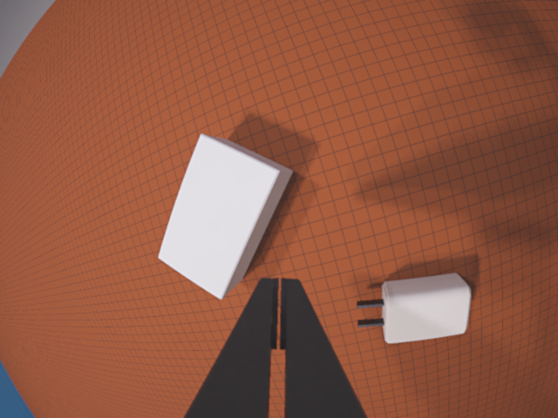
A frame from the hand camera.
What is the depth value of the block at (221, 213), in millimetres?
137
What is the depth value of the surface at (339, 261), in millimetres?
157
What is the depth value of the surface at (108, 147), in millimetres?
192
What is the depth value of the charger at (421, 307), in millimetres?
122
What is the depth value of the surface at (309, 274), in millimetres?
163
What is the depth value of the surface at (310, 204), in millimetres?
157
